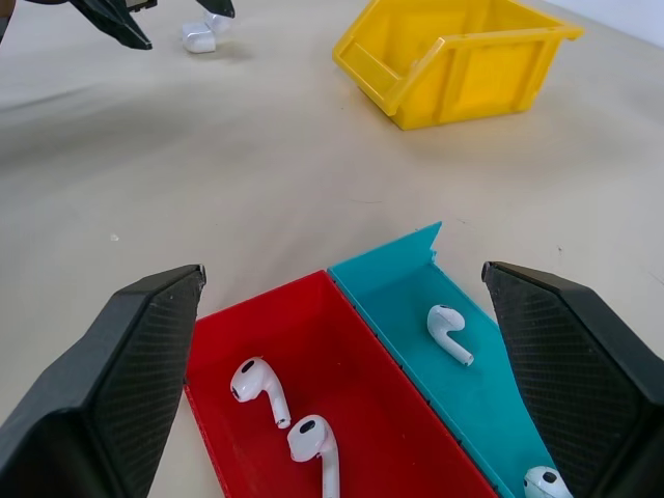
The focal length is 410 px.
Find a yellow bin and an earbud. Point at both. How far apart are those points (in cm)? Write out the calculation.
Yellow bin: at (434, 61), depth ~ 31.9 cm
Earbud: at (254, 378), depth ~ 18.5 cm
Difference in the image plane ~ 23.7 cm
Depth difference = 31.9 - 18.5 = 13.4 cm
Distance = sqrt(difference in the image plane**2 + depth difference**2) = sqrt(23.7**2 + 13.4**2) = 27.2 cm
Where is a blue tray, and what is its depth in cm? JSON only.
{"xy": [392, 282], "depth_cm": 24.2}
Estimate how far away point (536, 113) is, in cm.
42.4
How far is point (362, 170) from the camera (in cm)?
33.2
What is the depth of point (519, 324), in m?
0.09
